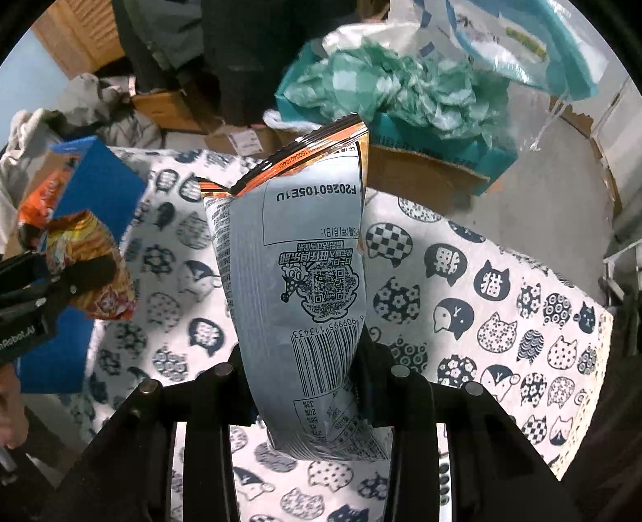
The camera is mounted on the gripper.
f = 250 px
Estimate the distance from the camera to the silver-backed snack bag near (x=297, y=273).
8.4 centimeters

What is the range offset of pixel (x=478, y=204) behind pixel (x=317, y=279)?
53.4 centimeters

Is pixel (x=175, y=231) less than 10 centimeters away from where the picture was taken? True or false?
false

